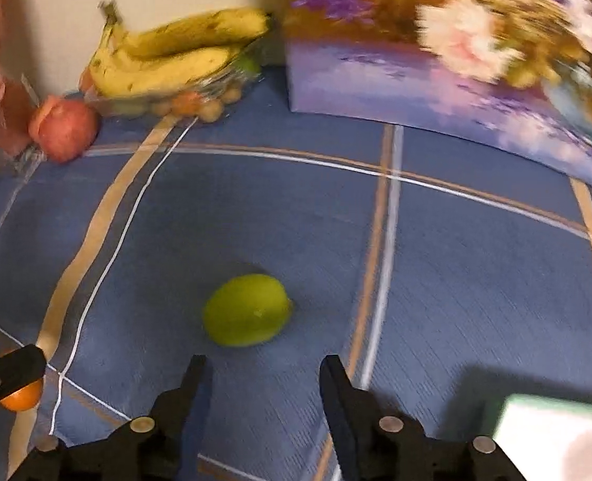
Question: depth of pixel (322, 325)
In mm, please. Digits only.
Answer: 178

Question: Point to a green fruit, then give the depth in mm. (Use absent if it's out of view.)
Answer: (248, 309), 154mm

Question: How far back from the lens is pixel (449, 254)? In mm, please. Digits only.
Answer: 194

